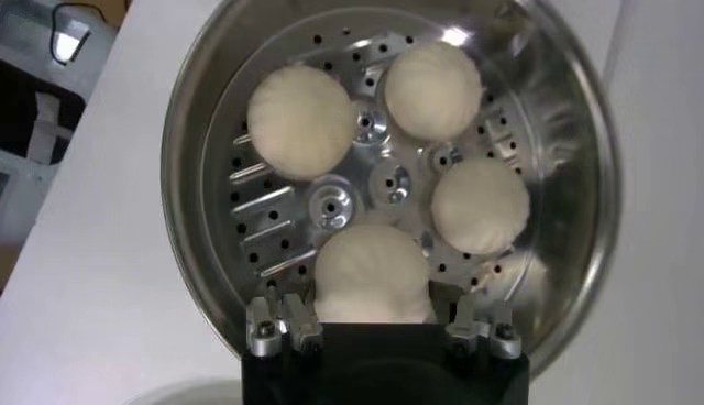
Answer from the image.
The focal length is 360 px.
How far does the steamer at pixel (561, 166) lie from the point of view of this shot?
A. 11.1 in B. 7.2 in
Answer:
A. 11.1 in
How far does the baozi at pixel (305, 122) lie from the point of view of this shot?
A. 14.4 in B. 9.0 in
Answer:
B. 9.0 in
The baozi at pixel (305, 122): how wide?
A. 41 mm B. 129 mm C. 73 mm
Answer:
C. 73 mm
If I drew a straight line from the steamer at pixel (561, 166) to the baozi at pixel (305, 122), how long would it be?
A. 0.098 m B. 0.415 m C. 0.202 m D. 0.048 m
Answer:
C. 0.202 m
